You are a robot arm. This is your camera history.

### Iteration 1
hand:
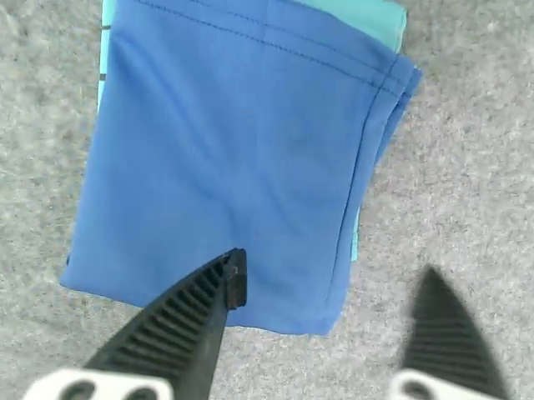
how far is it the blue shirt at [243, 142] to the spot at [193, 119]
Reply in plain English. About 1.0 in apart.

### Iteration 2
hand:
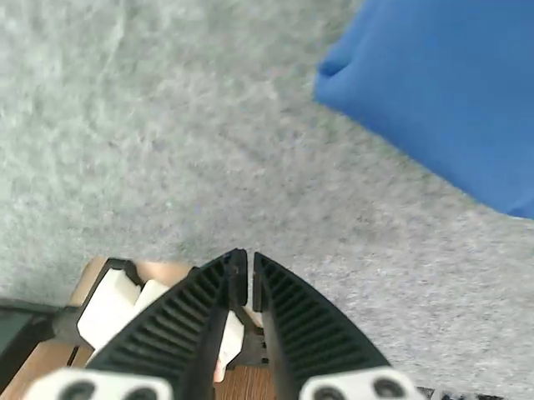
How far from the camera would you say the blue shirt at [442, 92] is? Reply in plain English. Around 5.1 in.
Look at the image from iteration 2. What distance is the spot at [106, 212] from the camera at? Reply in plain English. Maybe 8.7 in.
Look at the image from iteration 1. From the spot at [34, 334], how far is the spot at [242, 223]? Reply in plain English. About 6.2 in, straight-line.
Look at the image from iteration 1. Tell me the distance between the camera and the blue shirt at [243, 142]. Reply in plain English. 7.1 in.
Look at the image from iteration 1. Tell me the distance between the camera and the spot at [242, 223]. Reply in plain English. Roughly 7.4 in from the viewpoint.
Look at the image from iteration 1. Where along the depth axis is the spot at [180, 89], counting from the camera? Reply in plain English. Depth: 6.7 in.
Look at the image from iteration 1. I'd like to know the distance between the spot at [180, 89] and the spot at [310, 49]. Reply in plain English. Around 2.4 in.
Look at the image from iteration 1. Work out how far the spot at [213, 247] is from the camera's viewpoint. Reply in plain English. 7.3 in from the camera.
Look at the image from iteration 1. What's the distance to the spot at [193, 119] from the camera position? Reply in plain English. 6.9 in.
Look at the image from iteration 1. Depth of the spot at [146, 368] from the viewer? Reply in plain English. Looks like 3.2 in.
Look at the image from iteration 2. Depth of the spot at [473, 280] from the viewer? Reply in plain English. Depth: 8.8 in.
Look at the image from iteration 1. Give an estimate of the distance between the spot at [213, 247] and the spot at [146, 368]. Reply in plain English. ~4.1 in
